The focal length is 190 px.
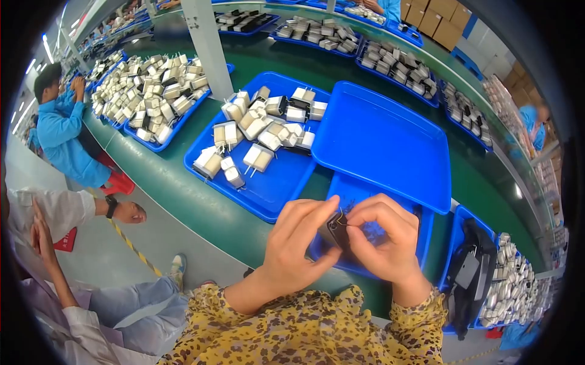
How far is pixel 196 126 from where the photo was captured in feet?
1.403

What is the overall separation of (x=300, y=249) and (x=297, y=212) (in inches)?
1.61

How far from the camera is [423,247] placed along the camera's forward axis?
0.305m

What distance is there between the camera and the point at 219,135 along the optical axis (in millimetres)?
340

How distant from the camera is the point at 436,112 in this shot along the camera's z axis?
56.2cm

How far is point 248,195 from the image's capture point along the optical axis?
1.153 ft

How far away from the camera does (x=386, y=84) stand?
1.893 ft

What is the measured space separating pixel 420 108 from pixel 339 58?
385 millimetres

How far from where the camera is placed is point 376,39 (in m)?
0.788

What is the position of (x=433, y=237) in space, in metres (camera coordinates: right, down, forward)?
(0.307, 0.115, 0.306)

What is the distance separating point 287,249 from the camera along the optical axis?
0.175 metres

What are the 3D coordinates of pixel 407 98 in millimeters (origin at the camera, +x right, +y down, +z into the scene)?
(446, -333, 560)

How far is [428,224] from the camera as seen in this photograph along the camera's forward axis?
0.319 metres

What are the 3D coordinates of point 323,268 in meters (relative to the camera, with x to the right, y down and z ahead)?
(0.038, 0.099, 0.204)
